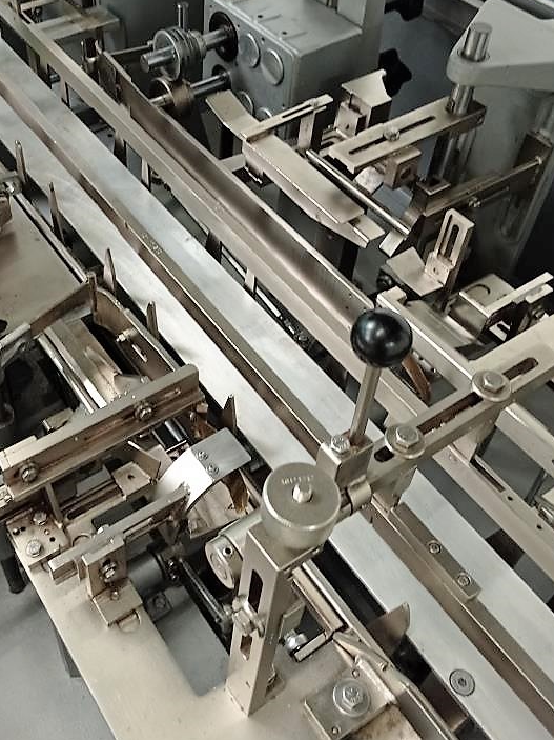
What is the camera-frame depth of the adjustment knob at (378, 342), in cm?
46.2
